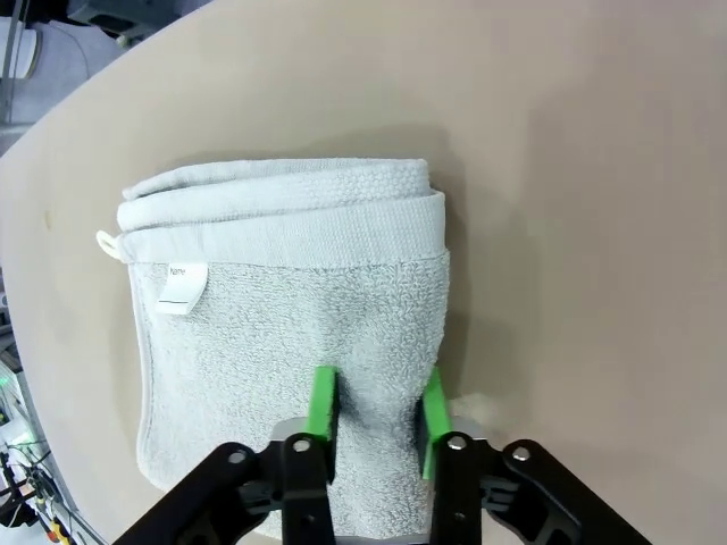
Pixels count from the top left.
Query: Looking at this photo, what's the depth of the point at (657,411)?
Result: 120 millimetres
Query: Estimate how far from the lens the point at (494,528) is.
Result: 162 millimetres
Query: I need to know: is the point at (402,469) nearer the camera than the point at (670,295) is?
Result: Nope
